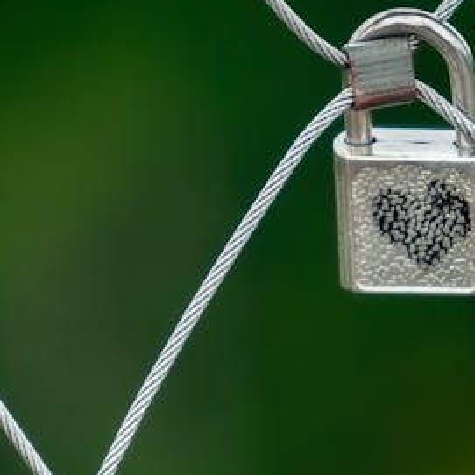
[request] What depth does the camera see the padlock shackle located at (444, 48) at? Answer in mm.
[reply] Approx. 392 mm.
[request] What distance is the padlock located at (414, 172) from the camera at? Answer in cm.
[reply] Approx. 39.3 cm.
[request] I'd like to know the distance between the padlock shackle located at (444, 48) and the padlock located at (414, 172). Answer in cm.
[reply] Approx. 1.6 cm.
